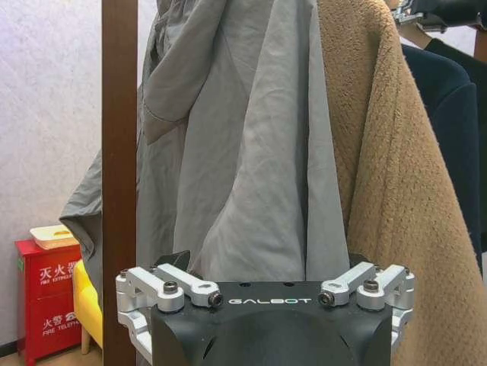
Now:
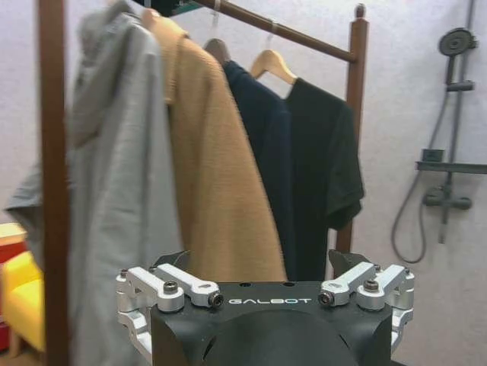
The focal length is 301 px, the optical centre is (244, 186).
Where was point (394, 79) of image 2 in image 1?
out of view
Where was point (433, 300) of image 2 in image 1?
out of view
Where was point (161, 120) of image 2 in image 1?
[321, 82]
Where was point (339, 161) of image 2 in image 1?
out of view
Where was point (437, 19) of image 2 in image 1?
out of view
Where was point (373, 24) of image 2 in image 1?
out of view
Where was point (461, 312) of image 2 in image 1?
out of view
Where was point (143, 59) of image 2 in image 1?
out of view
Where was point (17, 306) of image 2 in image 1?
[87, 306]
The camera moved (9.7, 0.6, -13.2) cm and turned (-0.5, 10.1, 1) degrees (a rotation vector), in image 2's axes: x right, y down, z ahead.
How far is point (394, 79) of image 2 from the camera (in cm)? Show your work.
Match in image 1: out of view, so can't triangulate
Depth ~ 153.4 cm
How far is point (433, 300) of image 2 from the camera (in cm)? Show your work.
Match in image 1: out of view, so can't triangulate
Depth ~ 147.9 cm
